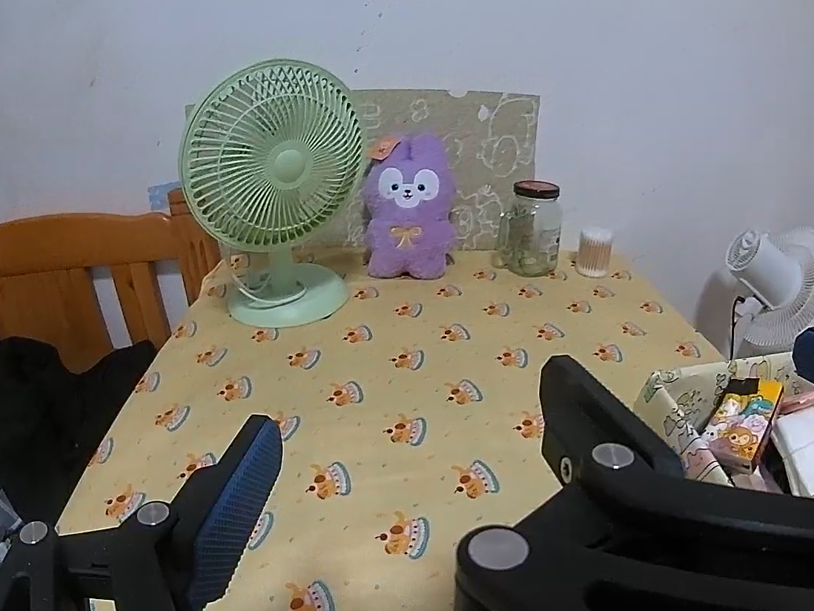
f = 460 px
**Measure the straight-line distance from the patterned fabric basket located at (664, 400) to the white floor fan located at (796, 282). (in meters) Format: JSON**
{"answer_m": 0.681}

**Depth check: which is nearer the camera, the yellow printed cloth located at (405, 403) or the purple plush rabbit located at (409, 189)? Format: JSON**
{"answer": "yellow printed cloth"}

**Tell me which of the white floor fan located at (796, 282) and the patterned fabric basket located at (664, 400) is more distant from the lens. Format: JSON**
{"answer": "white floor fan"}

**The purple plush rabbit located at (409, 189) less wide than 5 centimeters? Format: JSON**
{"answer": false}

